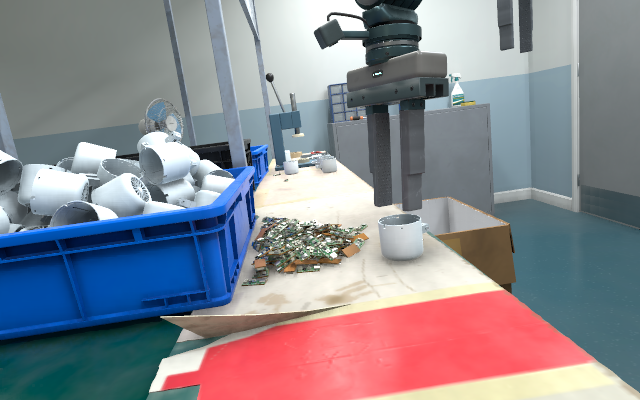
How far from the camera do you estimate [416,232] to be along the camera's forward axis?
1.602 ft

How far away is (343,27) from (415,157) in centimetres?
311.3

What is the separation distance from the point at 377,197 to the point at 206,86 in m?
3.072

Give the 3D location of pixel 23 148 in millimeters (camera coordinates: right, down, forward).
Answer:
(-2411, -419, 3260)

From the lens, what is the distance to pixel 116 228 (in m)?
0.397

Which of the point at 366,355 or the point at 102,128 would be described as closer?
the point at 366,355

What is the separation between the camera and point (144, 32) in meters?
3.165

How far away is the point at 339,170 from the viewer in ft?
4.707

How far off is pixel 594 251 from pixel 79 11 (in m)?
3.945

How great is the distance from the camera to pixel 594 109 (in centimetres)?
276.2

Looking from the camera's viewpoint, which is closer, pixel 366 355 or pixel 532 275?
pixel 366 355

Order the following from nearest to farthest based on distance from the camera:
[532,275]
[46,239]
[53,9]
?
[46,239]
[532,275]
[53,9]

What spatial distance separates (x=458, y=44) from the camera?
11.013 feet

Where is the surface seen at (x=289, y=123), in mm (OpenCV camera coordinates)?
(-128, -322, 1686)

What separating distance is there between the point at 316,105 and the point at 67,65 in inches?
78.54

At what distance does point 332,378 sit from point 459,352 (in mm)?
97

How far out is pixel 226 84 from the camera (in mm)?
781

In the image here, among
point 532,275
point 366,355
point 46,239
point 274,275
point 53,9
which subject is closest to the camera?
point 366,355

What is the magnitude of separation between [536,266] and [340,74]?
2.073 meters

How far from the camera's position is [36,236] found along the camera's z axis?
39.2 centimetres

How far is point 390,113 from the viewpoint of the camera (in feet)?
11.226

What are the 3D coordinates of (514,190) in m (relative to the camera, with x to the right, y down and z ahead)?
(1.756, -0.086, 3.620)

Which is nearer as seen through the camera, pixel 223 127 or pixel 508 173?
pixel 223 127
